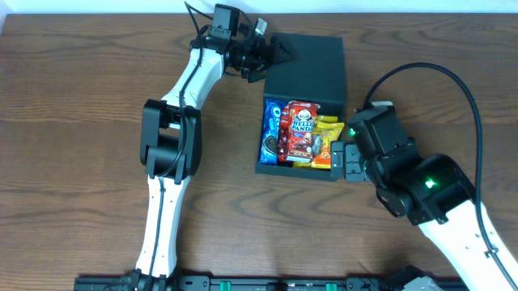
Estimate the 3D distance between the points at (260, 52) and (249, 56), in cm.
2.7
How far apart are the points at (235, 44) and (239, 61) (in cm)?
3.9
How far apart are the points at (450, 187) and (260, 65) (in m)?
0.531
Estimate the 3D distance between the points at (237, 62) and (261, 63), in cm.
5.4
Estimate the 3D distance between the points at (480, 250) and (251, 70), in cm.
62.0
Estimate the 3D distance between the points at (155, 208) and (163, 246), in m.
0.074
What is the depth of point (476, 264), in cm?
40.4
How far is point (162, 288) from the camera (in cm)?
67.8
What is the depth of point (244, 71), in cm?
91.1
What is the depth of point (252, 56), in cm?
85.7
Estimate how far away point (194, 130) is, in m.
0.597
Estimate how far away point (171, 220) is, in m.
0.667
